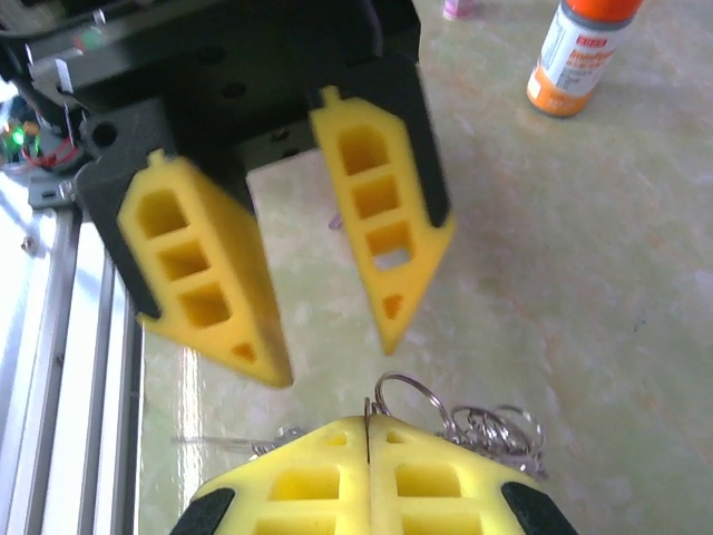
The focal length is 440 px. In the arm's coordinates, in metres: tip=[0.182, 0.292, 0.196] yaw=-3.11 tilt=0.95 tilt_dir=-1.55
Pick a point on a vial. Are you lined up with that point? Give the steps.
Vial: pixel (587, 30)
Going straight down, the gripper lands at: (366, 486)
Error right in the picture ~ 0.164 m
Error up in the picture ~ 0.281 m
Picture right, in the arm's axes = (cos(yaw), sin(yaw)) = (cos(-3.11), sin(-3.11)) = (-1.000, -0.032)
Picture up, in the arm's axes = (-sin(yaw), cos(yaw)) = (0.032, -1.000)
Move = error right * picture right + error up * picture up = 0.164 * (-1.000, -0.032) + 0.281 * (0.032, -1.000) = (-0.155, -0.286) m
Target = tip + move = (0.182, 0.292) + (-0.155, -0.286) = (0.027, 0.006) m
Length of the move = sqrt((-0.155)**2 + (-0.286)**2) = 0.325 m
Lined up (within 0.02 m)? 0.325 >= 0.02, so no
